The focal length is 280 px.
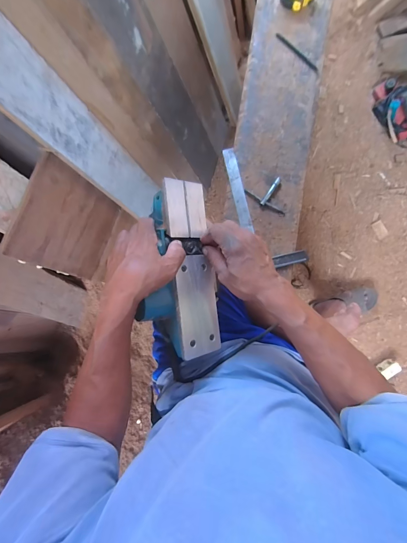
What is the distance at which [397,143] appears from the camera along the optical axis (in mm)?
1240

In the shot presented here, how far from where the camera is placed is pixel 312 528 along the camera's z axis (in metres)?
0.197

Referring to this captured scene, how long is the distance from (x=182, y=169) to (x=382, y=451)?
87.6 cm

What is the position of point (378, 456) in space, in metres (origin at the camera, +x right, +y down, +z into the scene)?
(0.169, 0.178, 0.270)

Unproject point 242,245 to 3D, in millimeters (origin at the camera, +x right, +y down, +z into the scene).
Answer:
(55, -36, 396)

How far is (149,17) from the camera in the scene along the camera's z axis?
2.246 feet

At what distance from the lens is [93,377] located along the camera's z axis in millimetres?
358

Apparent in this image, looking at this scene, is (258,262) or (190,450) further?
(258,262)

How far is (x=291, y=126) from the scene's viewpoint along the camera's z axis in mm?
671

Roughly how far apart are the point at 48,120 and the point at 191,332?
1.559ft

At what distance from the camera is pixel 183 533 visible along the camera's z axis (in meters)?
0.207

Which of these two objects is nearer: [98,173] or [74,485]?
[74,485]

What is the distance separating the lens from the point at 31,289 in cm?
72.9

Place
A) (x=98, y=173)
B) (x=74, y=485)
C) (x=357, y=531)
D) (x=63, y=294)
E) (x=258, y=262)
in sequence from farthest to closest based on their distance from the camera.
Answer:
(x=63, y=294)
(x=98, y=173)
(x=258, y=262)
(x=74, y=485)
(x=357, y=531)

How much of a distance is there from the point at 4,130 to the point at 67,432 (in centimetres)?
56.5

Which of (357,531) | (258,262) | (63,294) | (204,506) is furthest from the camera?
(63,294)

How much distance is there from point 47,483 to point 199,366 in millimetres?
261

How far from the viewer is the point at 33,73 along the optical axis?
48.2 centimetres

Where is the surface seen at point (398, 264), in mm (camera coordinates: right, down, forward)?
(840, -31, 1203)

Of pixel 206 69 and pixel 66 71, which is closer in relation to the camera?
pixel 66 71

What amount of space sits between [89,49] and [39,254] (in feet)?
1.438

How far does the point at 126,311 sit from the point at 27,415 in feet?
2.408

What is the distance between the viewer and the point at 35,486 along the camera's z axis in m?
0.280
